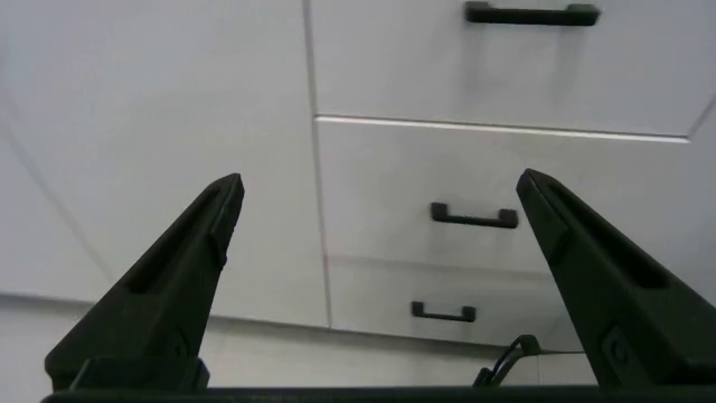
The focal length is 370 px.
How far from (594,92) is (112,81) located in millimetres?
456

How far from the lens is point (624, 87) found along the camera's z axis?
329 millimetres

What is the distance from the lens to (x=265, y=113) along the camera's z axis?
368 mm

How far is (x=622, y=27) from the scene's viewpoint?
29.9cm

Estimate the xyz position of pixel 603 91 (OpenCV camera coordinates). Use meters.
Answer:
(0.222, -0.104, 0.332)

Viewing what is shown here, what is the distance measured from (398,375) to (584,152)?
1.460 ft

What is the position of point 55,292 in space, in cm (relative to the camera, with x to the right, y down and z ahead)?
(-49.3, 14.0, 59.8)

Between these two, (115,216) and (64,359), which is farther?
(115,216)

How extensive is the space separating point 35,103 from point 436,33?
0.409 m

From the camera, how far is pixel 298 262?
50.3 cm

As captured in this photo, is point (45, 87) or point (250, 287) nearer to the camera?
point (45, 87)

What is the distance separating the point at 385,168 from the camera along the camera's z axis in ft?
1.299

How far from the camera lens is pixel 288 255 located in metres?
0.496

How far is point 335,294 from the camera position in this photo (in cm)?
54.3

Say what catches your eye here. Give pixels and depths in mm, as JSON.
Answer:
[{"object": "drawers", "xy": [481, 213], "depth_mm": 426}]

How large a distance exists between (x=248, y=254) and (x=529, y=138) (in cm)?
37.0

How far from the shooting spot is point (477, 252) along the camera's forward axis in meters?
0.468

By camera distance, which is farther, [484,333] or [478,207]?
[484,333]
